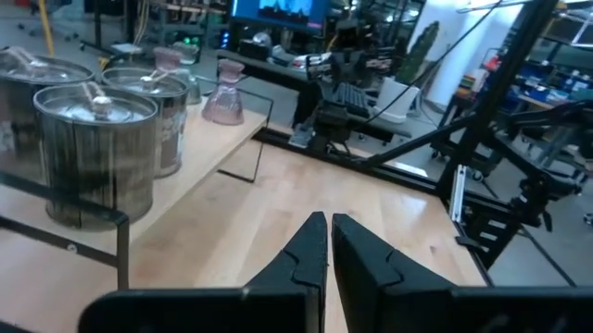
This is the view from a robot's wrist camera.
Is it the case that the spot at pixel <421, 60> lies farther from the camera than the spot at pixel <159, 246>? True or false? true
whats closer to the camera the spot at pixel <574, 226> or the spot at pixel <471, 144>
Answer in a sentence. Of the spot at pixel <574, 226> and the spot at pixel <471, 144>, nearest the camera position is the spot at pixel <471, 144>.
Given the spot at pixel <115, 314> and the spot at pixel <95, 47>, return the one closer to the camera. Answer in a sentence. The nearer to the camera, of the spot at pixel <115, 314> and the spot at pixel <95, 47>, is the spot at pixel <115, 314>.
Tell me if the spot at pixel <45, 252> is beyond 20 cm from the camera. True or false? true
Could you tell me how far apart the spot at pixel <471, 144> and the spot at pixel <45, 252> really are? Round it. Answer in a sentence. Going straight from the spot at pixel <471, 144> to the spot at pixel <45, 252> covers 86 cm.
